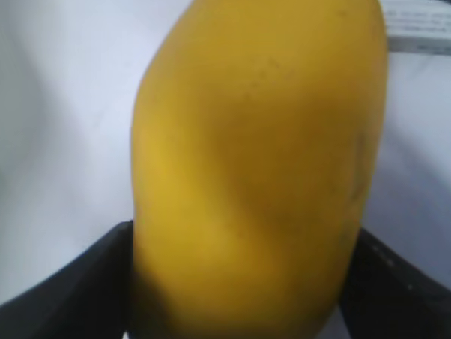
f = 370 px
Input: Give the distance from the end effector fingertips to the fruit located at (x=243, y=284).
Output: 47 mm
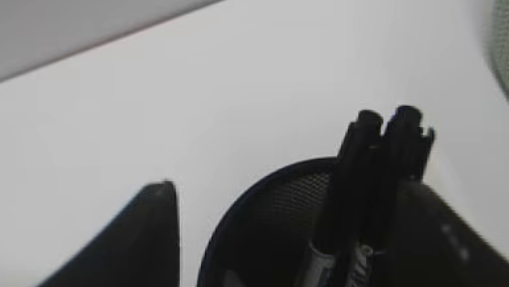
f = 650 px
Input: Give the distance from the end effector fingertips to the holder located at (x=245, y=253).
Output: 81 mm
